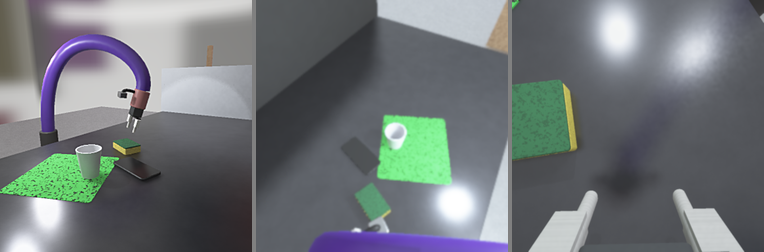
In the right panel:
Query: fingers to the sponge at column 542, row 119 how far
Result: Approximately 10.9 cm.
